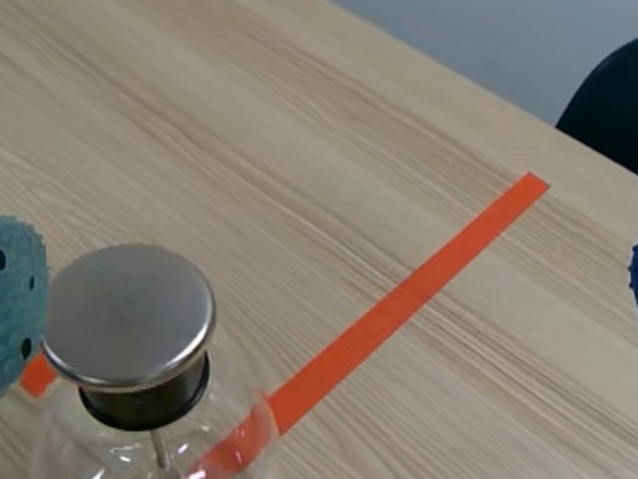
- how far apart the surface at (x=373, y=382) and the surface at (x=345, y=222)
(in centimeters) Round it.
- 12 centimeters.
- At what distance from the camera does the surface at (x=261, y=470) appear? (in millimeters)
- 287 millimeters.
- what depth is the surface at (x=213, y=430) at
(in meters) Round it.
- 0.25 meters.
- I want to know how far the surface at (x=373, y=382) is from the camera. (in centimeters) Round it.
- 38 centimeters.
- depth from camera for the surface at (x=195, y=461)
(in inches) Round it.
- 10 inches.
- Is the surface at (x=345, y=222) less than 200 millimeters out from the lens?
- Nope.
